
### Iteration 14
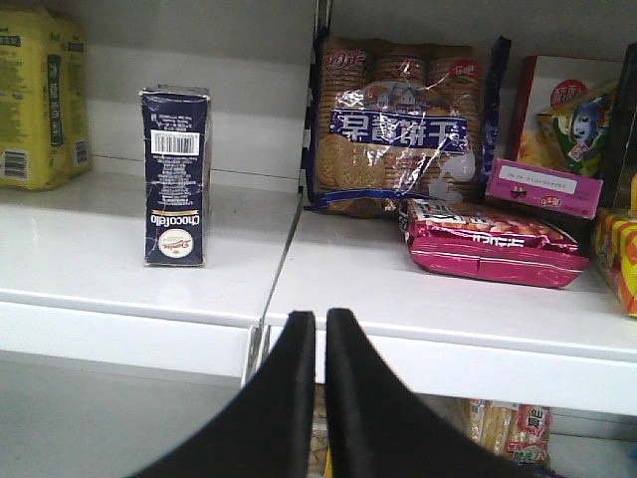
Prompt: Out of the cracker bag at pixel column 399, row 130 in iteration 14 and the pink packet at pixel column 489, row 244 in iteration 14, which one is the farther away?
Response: cracker bag

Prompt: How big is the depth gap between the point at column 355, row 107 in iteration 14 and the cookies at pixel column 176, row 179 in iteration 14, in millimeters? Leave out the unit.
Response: 171


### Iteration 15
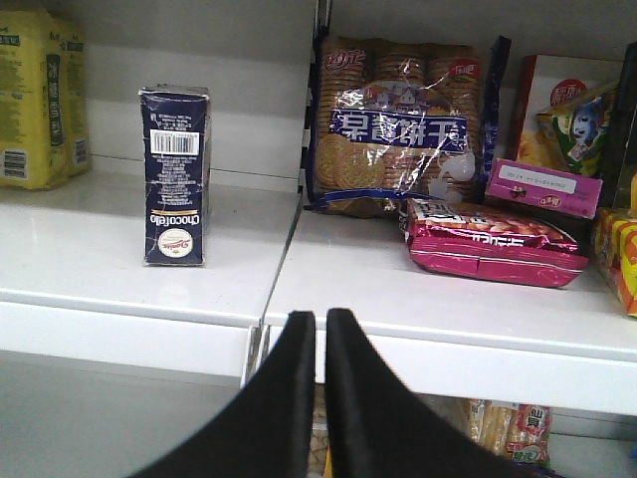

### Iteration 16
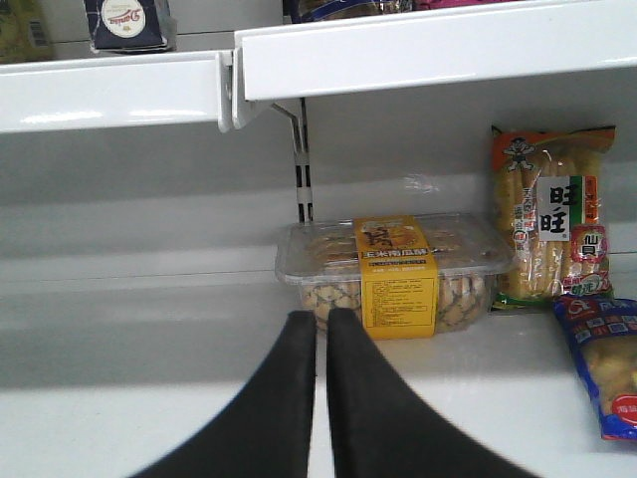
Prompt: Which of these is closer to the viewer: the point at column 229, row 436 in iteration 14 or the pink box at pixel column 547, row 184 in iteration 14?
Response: point at column 229, row 436 in iteration 14

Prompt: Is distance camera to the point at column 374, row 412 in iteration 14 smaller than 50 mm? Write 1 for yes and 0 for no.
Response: 0

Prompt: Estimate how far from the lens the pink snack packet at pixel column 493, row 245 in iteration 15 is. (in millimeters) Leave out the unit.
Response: 357

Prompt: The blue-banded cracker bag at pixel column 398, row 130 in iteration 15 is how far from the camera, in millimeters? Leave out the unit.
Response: 504

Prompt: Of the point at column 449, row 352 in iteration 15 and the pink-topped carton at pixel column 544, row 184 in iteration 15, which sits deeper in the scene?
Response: pink-topped carton at pixel column 544, row 184 in iteration 15

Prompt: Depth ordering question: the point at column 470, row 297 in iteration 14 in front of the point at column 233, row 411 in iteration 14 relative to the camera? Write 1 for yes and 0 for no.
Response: 0

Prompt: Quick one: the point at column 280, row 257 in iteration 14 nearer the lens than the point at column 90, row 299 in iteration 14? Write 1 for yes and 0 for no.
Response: 0

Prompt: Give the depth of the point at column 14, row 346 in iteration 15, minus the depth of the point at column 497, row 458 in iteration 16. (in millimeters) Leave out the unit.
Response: 236

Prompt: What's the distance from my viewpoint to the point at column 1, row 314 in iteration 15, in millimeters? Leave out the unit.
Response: 298

